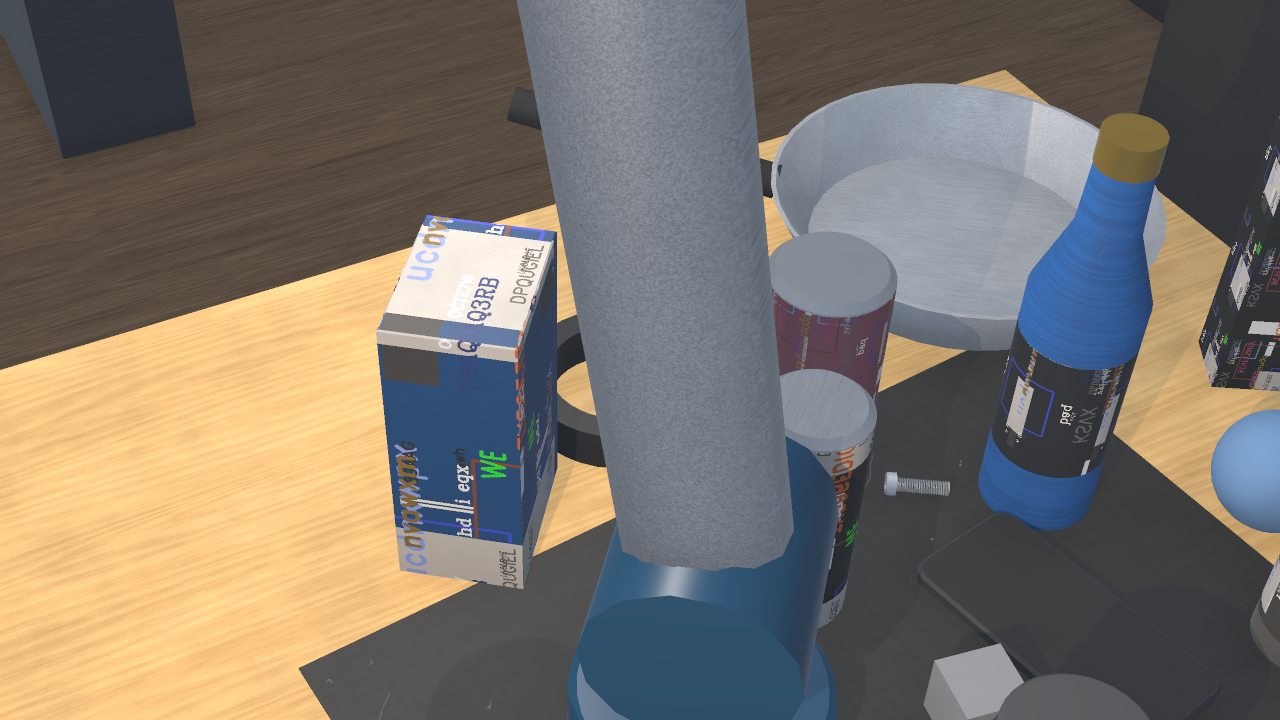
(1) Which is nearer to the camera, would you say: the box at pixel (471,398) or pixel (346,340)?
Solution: the box at pixel (471,398)
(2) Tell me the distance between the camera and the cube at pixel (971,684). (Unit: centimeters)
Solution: 74.9 cm
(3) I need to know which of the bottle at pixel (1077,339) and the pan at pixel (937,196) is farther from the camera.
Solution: the pan
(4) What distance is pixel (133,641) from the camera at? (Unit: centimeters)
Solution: 79.4 cm
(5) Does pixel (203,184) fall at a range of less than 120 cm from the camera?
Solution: no
